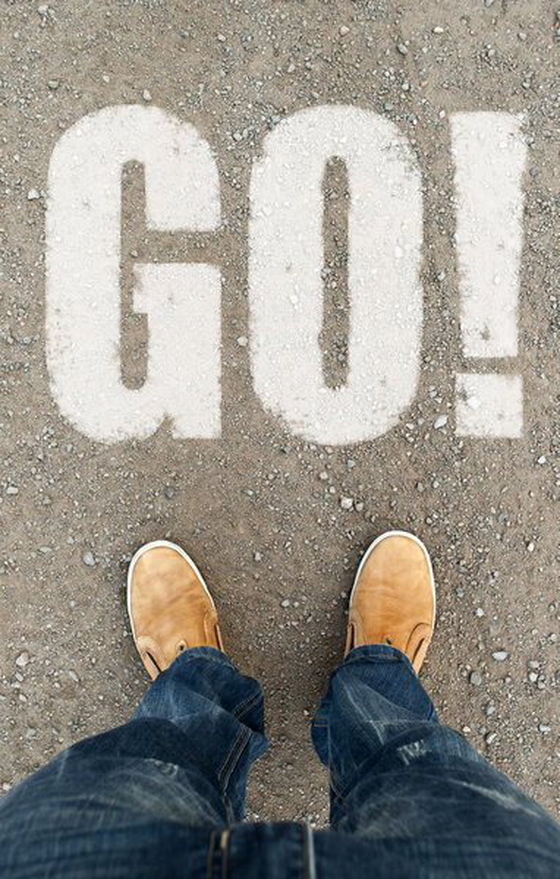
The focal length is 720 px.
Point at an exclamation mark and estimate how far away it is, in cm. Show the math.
Pixel: (488, 268)
Edge pixels: (488, 113), (488, 435)
Size in pixels = 435 - 113 = 322 px
Real size ≈ 39.6 cm
Depth = focal length * real size / size in pixels = 720 * 39.6 / 322 = 88.5 cm
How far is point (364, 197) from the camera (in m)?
0.879
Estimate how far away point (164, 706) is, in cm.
75.7
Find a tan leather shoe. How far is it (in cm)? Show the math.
Pixel: (393, 596)
Edge pixels: (396, 532), (417, 673)
Size in pixels = sqrt((417 - 396)^2 + (673 - 532)^2) = 143 px
Real size ≈ 17.4 cm
Depth = focal length * real size / size in pixels = 720 * 17.4 / 143 = 87.6 cm
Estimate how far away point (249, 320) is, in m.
0.879
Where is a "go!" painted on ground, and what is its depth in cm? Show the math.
Pixel: (276, 273)
Edge pixels: (47, 282), (518, 264)
Size in pixels = sqrt((518 - 47)^2 + (282 - 264)^2) = 471 px
Real size ≈ 57.7 cm
Depth = focal length * real size / size in pixels = 720 * 57.7 / 471 = 88.2 cm
